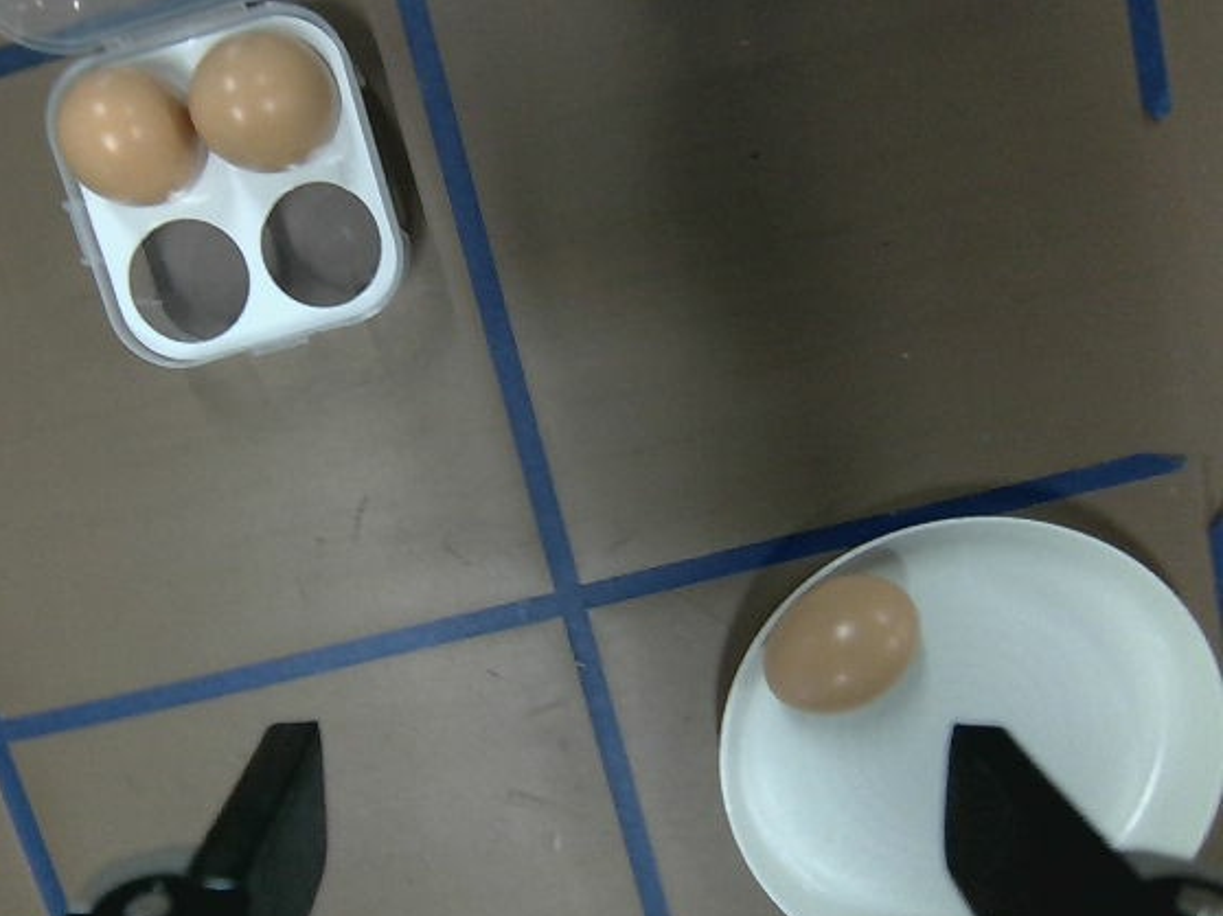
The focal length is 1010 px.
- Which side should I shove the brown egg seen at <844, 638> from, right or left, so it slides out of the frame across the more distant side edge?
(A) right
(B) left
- A
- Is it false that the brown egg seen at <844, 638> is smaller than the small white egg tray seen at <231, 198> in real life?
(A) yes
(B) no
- B
